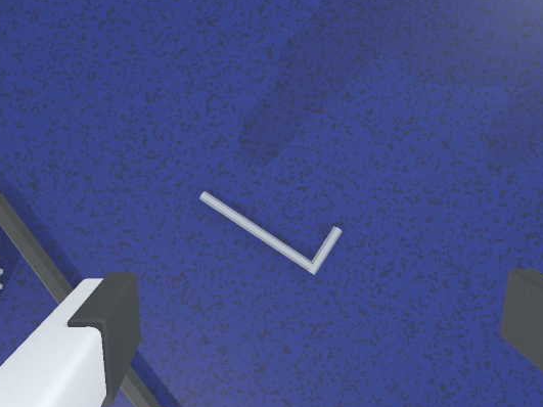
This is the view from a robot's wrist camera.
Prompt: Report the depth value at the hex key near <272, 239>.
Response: The camera is 17.7 centimeters from the hex key near <272, 239>.

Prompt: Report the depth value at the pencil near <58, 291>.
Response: The camera is 16.8 centimeters from the pencil near <58, 291>.

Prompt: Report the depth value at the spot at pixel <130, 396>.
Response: The camera is 16.3 centimeters from the spot at pixel <130, 396>.

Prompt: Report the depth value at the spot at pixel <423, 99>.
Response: The camera is 19.1 centimeters from the spot at pixel <423, 99>.

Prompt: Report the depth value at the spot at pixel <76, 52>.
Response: The camera is 19.0 centimeters from the spot at pixel <76, 52>.

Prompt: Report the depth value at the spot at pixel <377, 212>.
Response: The camera is 18.4 centimeters from the spot at pixel <377, 212>.

